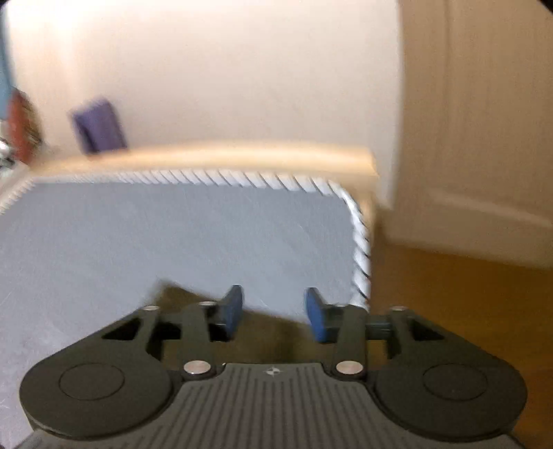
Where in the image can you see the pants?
(270, 342)

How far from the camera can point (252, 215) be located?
0.442 meters

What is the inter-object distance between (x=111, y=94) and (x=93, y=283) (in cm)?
104.7

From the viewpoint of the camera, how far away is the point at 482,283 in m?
0.738

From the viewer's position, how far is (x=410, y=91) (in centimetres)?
59.5

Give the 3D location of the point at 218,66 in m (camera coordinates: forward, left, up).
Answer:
(0.778, 0.213, 0.607)

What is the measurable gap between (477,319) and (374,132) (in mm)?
748

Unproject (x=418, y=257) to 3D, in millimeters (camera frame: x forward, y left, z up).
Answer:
(891, -546, -93)

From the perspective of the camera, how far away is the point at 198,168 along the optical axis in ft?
1.805

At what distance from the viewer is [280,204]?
45.6 cm

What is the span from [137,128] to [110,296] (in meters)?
0.981

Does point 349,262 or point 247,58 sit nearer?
point 349,262

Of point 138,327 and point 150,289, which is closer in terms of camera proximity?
point 138,327

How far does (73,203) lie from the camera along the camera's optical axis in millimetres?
596

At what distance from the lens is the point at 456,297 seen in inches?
28.51

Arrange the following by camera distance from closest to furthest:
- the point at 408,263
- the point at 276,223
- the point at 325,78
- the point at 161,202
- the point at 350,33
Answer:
the point at 276,223, the point at 161,202, the point at 350,33, the point at 325,78, the point at 408,263

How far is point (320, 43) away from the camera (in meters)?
0.650

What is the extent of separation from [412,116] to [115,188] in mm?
879
